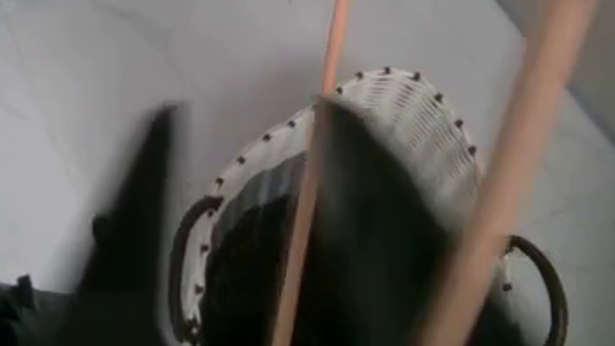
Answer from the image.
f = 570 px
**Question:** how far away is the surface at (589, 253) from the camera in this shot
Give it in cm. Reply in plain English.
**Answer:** The camera is separated from the surface at (589, 253) by 112.9 cm.

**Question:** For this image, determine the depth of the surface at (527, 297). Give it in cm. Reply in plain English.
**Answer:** The camera is separated from the surface at (527, 297) by 108.2 cm.

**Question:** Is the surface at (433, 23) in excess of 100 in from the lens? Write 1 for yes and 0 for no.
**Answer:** 0

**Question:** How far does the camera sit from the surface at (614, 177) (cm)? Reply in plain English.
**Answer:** In camera coordinates, the surface at (614, 177) has a depth of 117.6 cm.

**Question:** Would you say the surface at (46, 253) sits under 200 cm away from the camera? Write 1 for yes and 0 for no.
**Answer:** 1

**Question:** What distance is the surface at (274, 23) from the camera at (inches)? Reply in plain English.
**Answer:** The estimated depth of the surface at (274, 23) from the camera is 44.7 in.

